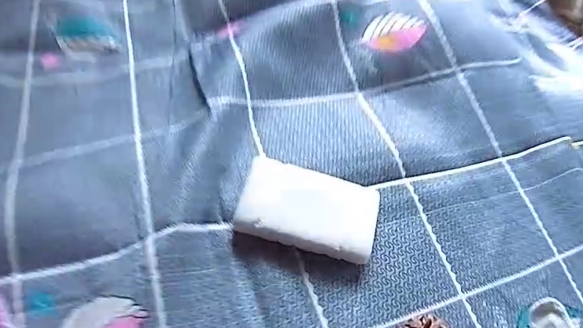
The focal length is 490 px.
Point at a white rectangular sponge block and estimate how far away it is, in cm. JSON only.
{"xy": [308, 220], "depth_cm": 32.8}
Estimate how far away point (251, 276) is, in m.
0.315
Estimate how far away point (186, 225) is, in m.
0.320
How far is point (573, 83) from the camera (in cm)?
55.6
